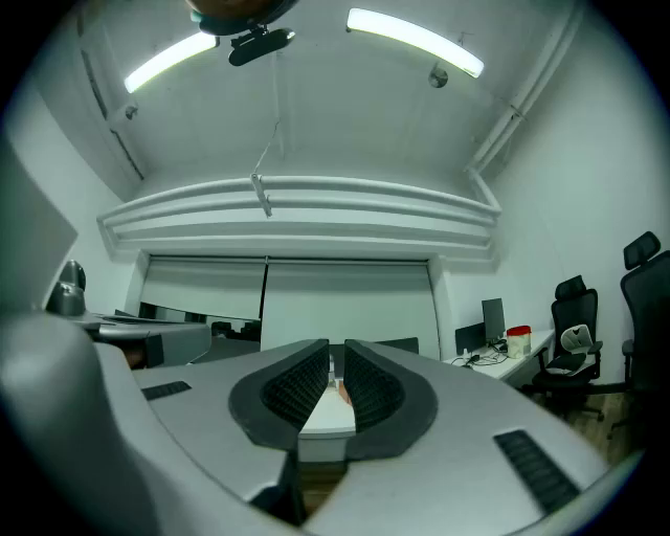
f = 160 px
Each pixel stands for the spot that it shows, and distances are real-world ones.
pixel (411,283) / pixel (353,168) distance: 1.6 metres.
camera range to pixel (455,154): 1.8 metres.
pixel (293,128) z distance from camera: 1.7 metres.
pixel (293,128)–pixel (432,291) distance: 2.6 metres.
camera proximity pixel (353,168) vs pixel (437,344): Pixel (437,344).
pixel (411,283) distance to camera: 1.6 metres.
